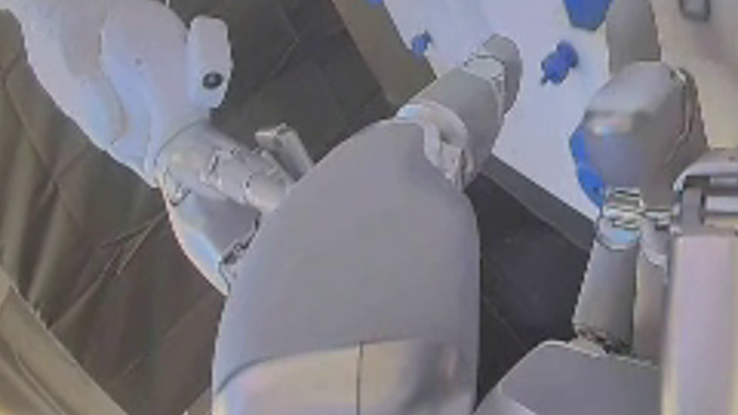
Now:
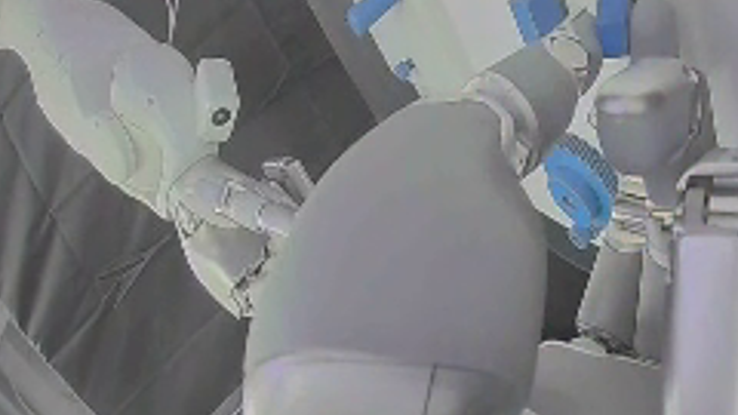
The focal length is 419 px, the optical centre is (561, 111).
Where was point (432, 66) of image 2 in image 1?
[451, 41]
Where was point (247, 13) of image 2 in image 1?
out of view
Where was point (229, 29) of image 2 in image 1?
out of view
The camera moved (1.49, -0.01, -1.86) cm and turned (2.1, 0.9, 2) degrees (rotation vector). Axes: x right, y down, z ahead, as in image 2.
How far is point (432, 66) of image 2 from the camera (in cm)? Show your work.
Same point in image 1: (451, 41)
Lens distortion: too large to triangulate
Depth by eye ≈ 30.2 cm
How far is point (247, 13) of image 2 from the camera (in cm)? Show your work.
Same point in image 1: out of view, so can't triangulate
Depth by eye ≈ 85.9 cm
